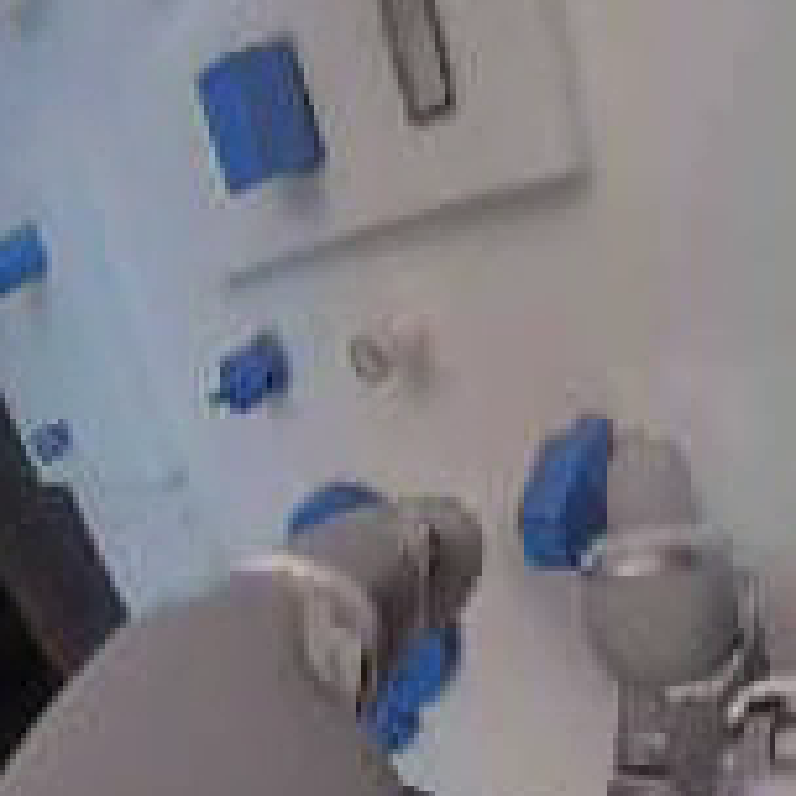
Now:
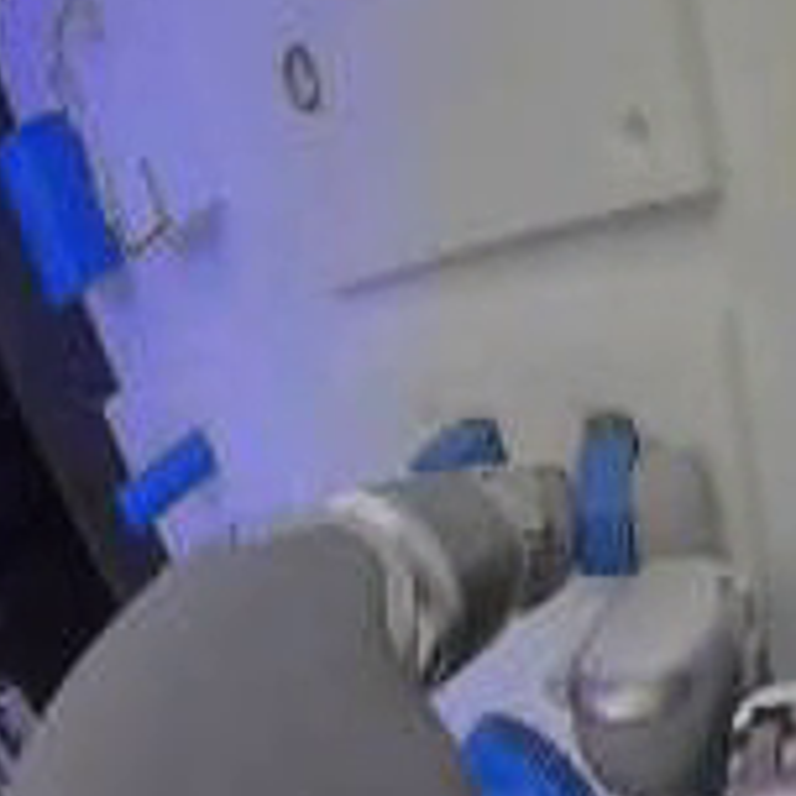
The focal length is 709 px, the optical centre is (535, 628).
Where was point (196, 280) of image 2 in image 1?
[35, 61]
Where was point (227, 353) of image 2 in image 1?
[57, 122]
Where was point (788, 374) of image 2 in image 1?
out of view
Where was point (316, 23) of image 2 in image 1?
out of view
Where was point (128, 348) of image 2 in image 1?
out of view
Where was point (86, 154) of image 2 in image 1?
out of view
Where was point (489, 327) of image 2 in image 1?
out of view
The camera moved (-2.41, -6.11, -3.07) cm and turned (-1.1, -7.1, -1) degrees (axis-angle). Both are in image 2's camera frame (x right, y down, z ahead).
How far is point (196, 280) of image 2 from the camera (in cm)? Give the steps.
Match in image 1: (35, 61)
Lens distortion: too large to triangulate
Depth ≈ 21.3 cm
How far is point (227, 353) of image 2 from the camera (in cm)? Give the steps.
Match in image 1: (57, 122)
Lens distortion: too large to triangulate
Depth ≈ 22.0 cm
